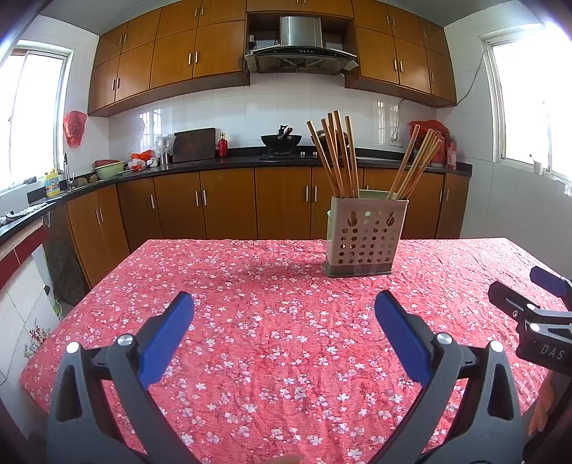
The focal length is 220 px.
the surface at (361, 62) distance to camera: 128cm
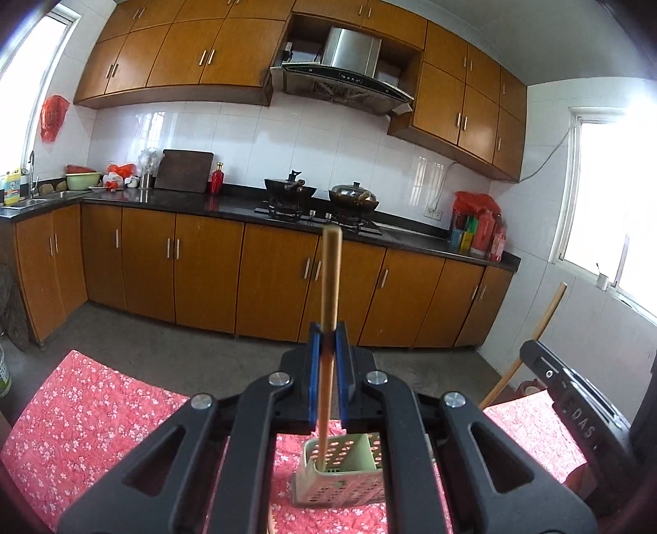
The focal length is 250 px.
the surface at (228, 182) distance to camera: 159cm
